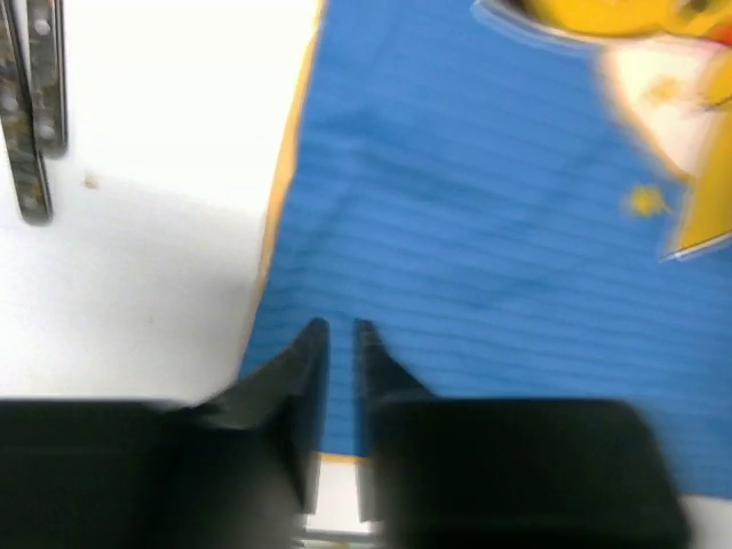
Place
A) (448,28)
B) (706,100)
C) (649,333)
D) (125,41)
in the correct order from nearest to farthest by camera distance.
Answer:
(125,41), (448,28), (706,100), (649,333)

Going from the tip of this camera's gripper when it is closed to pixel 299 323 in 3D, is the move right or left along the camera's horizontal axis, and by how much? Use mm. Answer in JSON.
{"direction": "left", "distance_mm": 30}

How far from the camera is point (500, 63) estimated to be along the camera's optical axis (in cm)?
25.1

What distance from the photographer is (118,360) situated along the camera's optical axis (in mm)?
257

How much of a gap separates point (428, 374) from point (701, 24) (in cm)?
26.9

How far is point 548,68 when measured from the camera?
0.843 feet

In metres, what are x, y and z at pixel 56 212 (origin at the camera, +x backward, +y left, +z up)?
(-0.230, 0.155, 0.034)

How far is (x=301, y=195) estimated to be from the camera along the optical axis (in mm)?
248

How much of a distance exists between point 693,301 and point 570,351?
10.3cm

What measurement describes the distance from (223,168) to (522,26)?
18.3 cm

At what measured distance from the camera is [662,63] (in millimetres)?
269

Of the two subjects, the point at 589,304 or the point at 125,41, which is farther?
the point at 589,304

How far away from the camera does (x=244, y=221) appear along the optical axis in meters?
0.25

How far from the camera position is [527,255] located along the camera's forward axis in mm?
288

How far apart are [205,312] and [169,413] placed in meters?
0.23

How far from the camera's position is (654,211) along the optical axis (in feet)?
0.98

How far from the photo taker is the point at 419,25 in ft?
0.78

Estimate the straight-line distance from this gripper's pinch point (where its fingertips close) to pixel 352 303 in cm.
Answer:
12.4

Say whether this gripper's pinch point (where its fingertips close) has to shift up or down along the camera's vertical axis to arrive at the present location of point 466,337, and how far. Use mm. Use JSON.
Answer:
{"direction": "down", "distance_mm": 22}

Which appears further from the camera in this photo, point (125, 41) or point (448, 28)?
point (448, 28)

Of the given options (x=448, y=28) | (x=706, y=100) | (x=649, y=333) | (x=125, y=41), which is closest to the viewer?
(x=125, y=41)

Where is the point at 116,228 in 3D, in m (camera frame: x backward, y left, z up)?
(-0.237, 0.129, 0.027)

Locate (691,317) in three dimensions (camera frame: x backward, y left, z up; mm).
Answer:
(-331, -249, -29)

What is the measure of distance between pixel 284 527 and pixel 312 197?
7.66 inches

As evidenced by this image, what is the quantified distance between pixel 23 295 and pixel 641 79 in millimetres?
376

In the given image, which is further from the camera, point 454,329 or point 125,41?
point 454,329

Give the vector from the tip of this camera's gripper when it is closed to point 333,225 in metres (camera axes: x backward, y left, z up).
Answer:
(-0.108, 0.008, 0.047)
